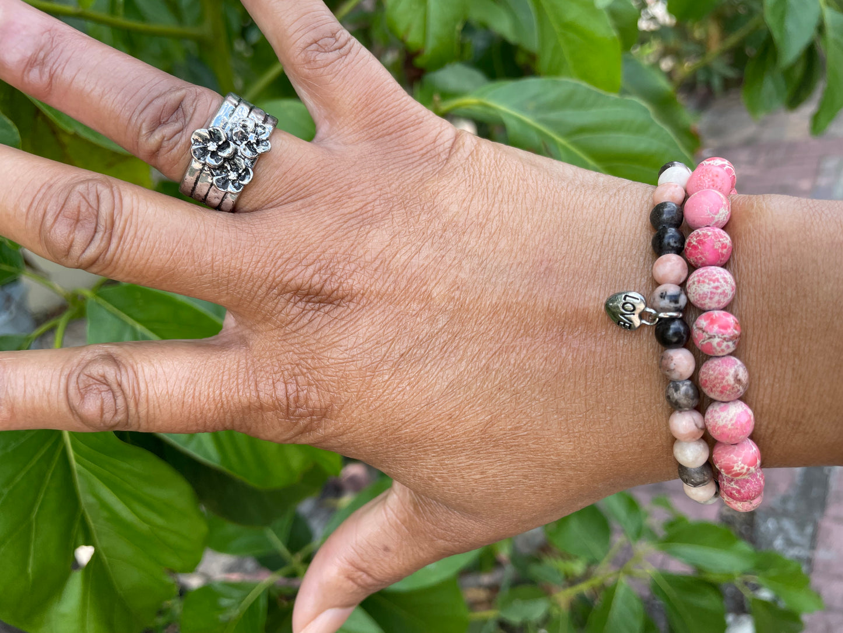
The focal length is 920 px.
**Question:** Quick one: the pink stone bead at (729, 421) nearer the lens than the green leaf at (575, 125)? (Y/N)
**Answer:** Y

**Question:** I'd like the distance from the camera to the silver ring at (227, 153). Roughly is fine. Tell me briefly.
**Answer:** Roughly 18 centimeters.

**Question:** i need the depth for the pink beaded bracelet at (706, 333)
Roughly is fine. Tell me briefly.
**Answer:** Roughly 18 centimeters.

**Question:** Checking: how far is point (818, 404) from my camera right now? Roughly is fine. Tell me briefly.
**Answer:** Approximately 19 centimeters.

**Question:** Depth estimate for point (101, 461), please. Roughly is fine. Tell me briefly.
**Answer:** It's roughly 21 centimeters from the lens.

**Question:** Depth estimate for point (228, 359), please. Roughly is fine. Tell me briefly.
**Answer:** Somewhere near 19 centimeters.

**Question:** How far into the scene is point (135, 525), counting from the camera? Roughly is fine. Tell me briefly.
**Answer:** Roughly 21 centimeters from the viewpoint.

